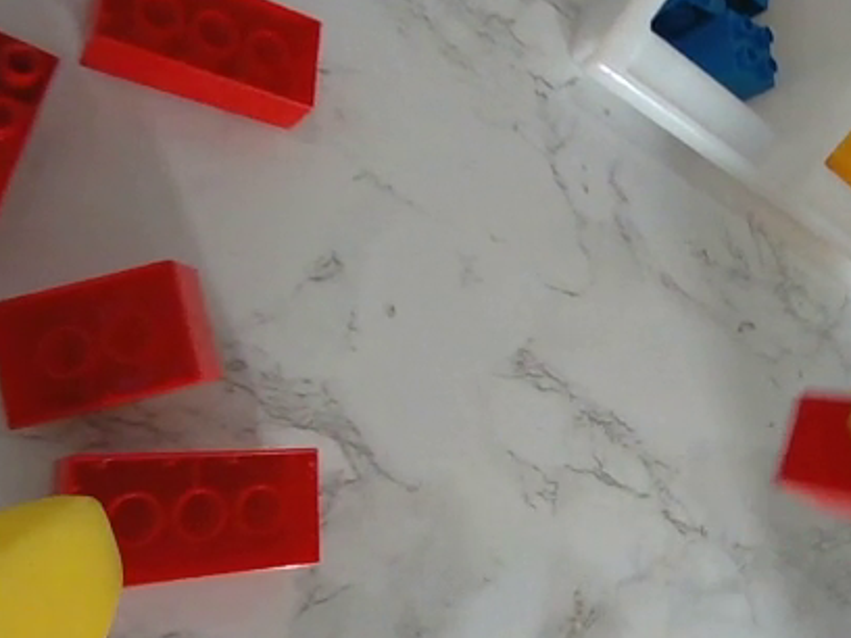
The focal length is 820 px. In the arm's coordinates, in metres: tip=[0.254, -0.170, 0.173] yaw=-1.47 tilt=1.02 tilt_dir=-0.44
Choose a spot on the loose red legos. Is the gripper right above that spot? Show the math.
Loose red legos: at (190, 511)
Going straight down, the gripper lands at: (151, 538)
Offset right in the image: about 0.009 m
Offset up in the image: about 0.006 m
Image right, in the arm's axes = (cos(yaw), sin(yaw)) = (cos(-1.47), sin(-1.47)) = (0.101, -0.995)
Image up, in the arm's axes = (-sin(yaw), cos(yaw)) = (0.995, 0.101)
Move = offset right * image right + offset up * image up = 0.009 * (0.101, -0.995) + 0.006 * (0.995, 0.101) = (0.007, -0.008) m
New position = tip + move = (0.254, -0.170) + (0.007, -0.008) = (0.261, -0.178) m
Length of the move = sqrt(0.007^2 + (-0.008)^2) = 0.011 m
Lined up (within 0.02 m)? 0.011 < 0.02, so yes
